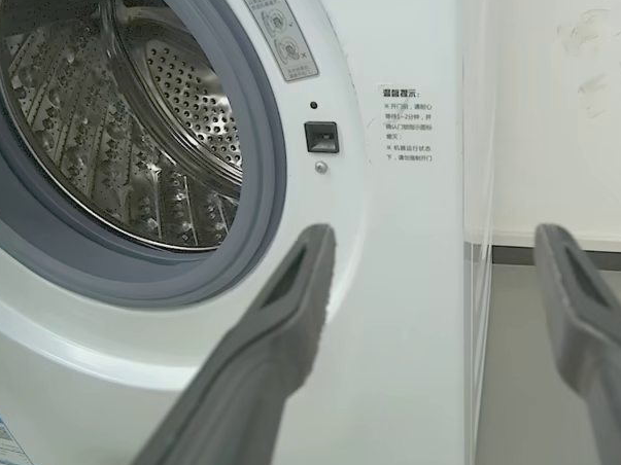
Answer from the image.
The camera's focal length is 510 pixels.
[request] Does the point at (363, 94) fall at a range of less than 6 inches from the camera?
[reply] Nope
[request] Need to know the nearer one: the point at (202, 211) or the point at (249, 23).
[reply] The point at (249, 23) is the nearer one.
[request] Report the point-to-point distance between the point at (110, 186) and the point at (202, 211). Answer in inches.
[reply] Estimated: 4.9 inches.
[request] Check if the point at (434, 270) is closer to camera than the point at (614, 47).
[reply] Yep
